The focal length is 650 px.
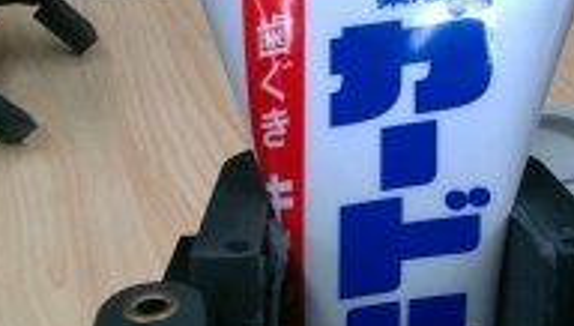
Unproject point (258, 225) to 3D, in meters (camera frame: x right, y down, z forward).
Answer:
(-0.003, 0.007, 0.078)

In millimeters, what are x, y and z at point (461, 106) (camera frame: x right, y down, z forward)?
(20, -7, 74)

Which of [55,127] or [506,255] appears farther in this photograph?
[55,127]

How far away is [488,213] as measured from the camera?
8.0cm

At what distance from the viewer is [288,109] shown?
7.5cm

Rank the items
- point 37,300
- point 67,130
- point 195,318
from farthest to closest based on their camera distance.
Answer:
point 67,130 → point 37,300 → point 195,318

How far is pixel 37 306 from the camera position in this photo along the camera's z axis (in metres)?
0.316

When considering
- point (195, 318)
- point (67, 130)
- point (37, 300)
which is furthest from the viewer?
point (67, 130)

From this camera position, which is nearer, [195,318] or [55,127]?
[195,318]

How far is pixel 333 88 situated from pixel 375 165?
0.011 m

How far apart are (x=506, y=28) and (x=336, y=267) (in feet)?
0.116

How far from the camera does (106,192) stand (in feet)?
1.211

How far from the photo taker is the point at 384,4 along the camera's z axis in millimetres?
70

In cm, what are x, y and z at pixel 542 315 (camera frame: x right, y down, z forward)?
(2.9, 1.7, 7.3)

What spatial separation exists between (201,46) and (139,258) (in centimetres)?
19.4

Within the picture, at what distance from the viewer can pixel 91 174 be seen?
1.243ft

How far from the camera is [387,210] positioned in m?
0.079

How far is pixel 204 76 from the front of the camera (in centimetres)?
45.0

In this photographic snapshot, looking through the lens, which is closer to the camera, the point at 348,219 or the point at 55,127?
the point at 348,219

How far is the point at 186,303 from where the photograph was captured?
0.069 meters

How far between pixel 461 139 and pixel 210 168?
31.8 centimetres
